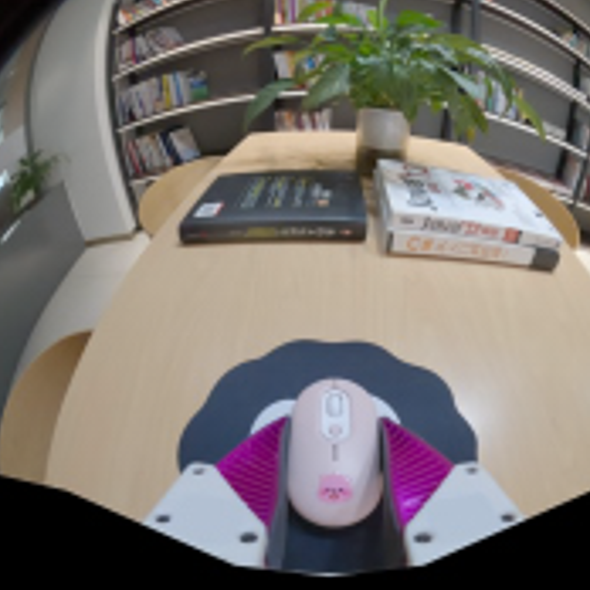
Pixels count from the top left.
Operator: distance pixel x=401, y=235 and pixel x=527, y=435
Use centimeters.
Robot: 25.3 centimeters
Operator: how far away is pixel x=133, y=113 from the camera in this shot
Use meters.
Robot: 1.550 meters
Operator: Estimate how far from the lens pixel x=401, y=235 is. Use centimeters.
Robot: 32.5 centimeters
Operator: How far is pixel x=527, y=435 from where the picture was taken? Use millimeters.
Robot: 165 millimeters
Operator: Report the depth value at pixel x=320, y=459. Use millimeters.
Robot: 147 millimeters
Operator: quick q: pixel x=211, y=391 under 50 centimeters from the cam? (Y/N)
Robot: Y
